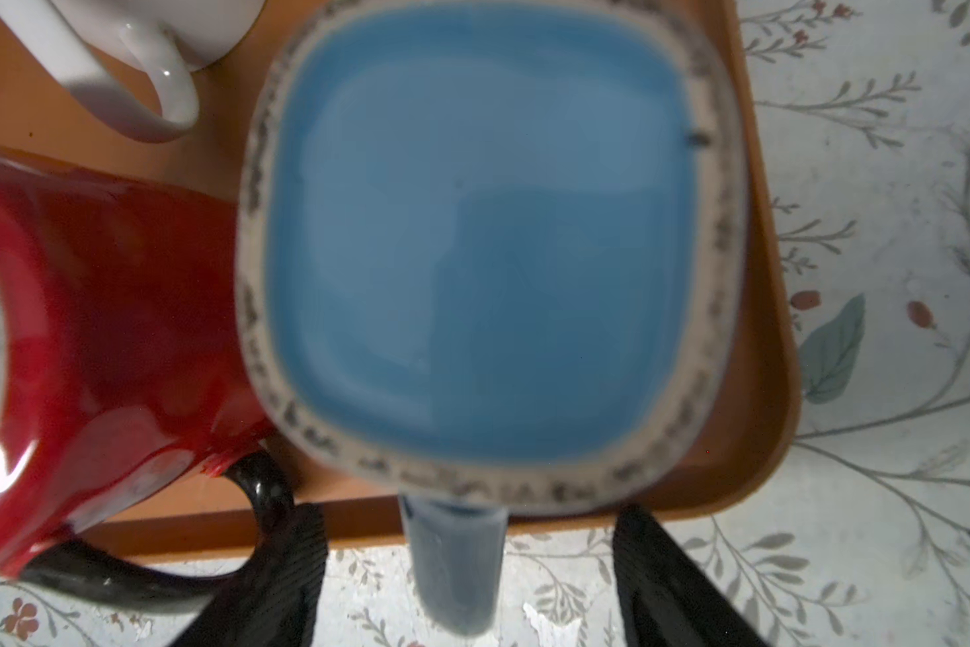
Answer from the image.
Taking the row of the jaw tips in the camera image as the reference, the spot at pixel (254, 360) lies above it.
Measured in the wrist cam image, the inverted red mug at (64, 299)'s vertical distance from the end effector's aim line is 4.9 centimeters up.
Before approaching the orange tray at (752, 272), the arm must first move 8.4 centimeters to the right and 2.9 centimeters up.
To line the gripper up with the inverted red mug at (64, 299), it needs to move 7.4 centimeters to the left.
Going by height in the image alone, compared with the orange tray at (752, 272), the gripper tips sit lower.
